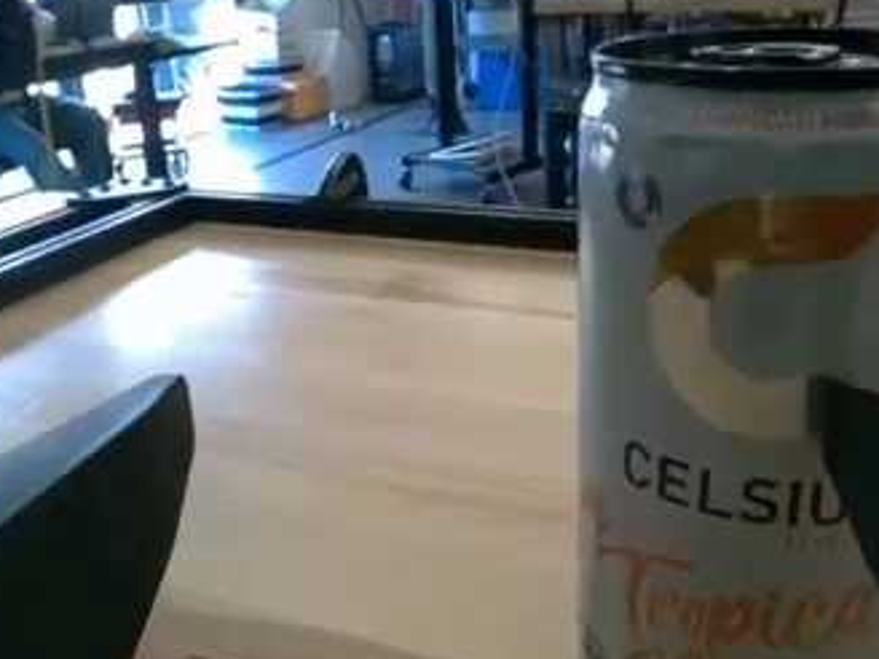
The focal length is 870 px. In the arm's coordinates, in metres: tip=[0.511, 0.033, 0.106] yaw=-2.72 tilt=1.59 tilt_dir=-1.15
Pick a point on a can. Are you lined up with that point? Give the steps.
Can: at (783, 392)
Going straight down, the gripper lands: below the image
Offset right in the image ≈ 0.031 m
Offset up in the image ≈ 0.001 m
Image right, in the arm's axes = (cos(yaw), sin(yaw)) = (cos(-2.72), sin(-2.72)) = (-0.912, -0.409)
Image up, in the arm's axes = (-sin(yaw), cos(yaw)) = (0.409, -0.912)
Move = offset right × image right + offset up × image up = 0.031 × (-0.912, -0.409) + 0.001 × (0.409, -0.912) = (-0.028, -0.014) m
Goal = tip + move = (0.511, 0.033) + (-0.028, -0.014) = (0.483, 0.019) m
Distance to move = √((-0.028)² + (-0.014)²) = 0.031 m
Lined up (within 0.02 m)? 0.031 ≥ 0.02, so no
